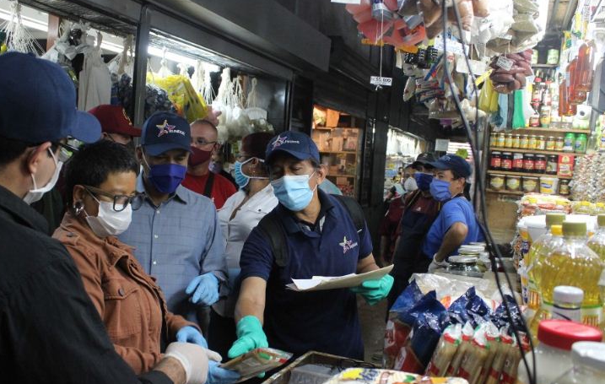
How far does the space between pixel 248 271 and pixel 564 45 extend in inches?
266

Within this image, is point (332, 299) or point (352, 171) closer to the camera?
point (332, 299)

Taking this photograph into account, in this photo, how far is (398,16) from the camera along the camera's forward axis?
3.11 meters

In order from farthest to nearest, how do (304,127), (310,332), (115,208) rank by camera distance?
(304,127)
(310,332)
(115,208)

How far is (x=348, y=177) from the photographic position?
29.8 ft

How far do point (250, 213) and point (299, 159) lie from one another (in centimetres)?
79

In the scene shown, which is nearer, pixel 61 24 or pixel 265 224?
pixel 265 224

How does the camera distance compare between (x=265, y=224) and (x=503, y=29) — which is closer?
(x=265, y=224)

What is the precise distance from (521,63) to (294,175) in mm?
2370

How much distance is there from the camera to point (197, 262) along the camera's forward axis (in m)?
2.39

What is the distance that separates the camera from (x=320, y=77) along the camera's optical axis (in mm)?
6754

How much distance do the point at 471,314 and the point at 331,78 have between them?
599cm

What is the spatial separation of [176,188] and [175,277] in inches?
15.6

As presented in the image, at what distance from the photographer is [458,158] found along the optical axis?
176 inches

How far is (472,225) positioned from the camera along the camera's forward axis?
4291 mm

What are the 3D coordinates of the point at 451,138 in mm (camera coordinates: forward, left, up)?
(18465, -5095, 1815)

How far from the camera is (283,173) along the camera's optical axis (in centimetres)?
234

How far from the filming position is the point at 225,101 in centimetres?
501

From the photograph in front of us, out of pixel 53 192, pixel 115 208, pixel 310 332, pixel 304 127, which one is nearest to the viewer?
pixel 115 208

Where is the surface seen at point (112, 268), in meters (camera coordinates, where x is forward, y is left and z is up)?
(1.62, 0.58, -0.23)

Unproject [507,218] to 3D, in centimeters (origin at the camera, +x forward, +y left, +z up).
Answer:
(744, -281, -36)

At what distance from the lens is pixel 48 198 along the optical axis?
2.49m

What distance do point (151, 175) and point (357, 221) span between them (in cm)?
94
